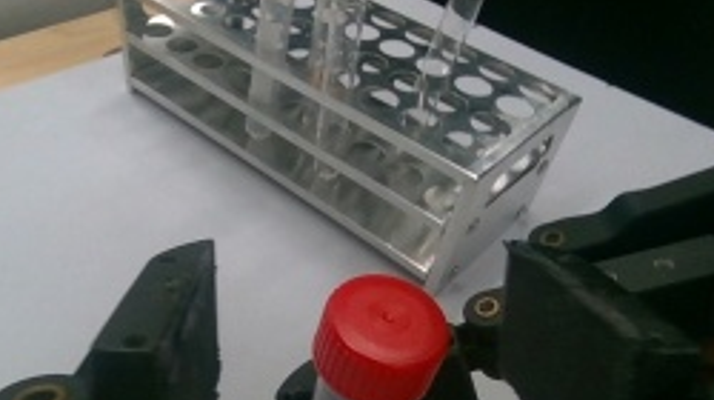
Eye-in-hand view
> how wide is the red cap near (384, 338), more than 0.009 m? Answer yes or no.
yes
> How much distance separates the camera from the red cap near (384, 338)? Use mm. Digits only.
98
